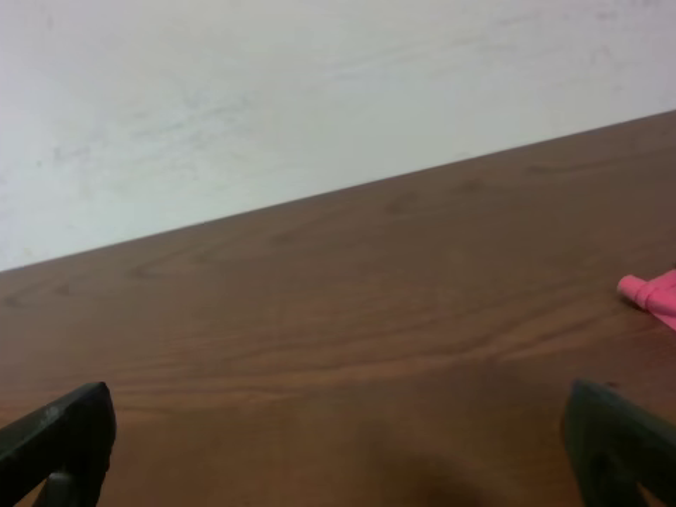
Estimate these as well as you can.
Operator: Am I right that the spot at (51, 227) is closer to the camera than the spot at (533, 264), or not? Write 1 for yes and 0 for no.
Robot: 0
Operator: So how far away from us is the spot at (107, 313) in this picture?
Robot: Roughly 50.5 cm from the viewpoint.
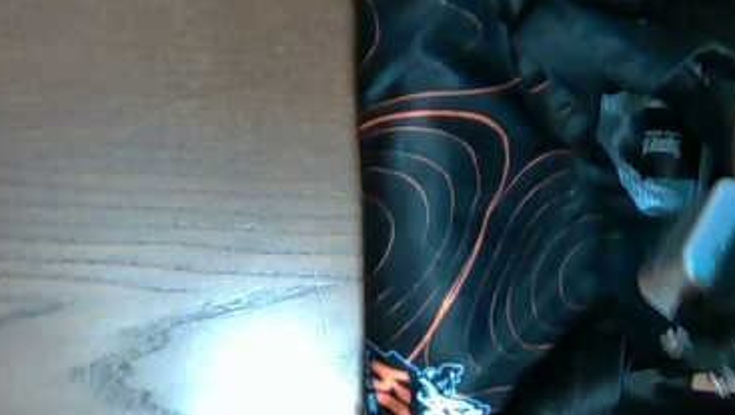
Operator: So how far away from us is the spot at (581, 383) in this picture?
Robot: Roughly 27.0 cm from the viewpoint.
